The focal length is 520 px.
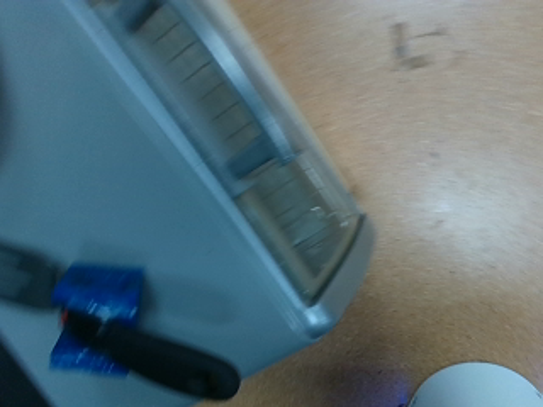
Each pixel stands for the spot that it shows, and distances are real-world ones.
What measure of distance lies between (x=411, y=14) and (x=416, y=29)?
0.048ft

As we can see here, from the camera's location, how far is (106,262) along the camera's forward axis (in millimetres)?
312

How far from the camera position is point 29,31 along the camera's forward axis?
291 millimetres

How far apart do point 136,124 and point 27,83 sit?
0.07m

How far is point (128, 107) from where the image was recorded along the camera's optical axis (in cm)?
29.1

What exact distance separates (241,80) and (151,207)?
0.09m

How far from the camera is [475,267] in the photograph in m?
0.52

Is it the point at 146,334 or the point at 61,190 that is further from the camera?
the point at 61,190

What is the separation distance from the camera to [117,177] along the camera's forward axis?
0.984ft

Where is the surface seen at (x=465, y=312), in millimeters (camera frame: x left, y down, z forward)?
(-188, 112, 528)

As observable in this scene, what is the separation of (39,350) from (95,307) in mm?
92

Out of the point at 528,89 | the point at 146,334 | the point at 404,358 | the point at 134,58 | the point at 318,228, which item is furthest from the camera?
the point at 404,358

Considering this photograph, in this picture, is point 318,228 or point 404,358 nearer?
point 318,228

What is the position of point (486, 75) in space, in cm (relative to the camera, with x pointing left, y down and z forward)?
(-19.1, -11.8, 48.4)

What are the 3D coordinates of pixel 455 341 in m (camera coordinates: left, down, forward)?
(-0.180, 0.143, 0.535)

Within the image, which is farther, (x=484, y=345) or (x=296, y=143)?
(x=484, y=345)

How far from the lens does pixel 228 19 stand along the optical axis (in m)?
0.45

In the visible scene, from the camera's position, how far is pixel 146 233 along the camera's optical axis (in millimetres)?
304

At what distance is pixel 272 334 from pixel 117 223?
11.2cm

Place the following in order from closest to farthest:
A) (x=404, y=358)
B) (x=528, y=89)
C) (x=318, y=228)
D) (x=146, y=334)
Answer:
(x=146, y=334)
(x=318, y=228)
(x=528, y=89)
(x=404, y=358)

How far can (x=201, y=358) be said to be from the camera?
0.25 metres

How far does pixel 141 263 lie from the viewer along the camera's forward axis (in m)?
0.31

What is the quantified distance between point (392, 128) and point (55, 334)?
34.6cm
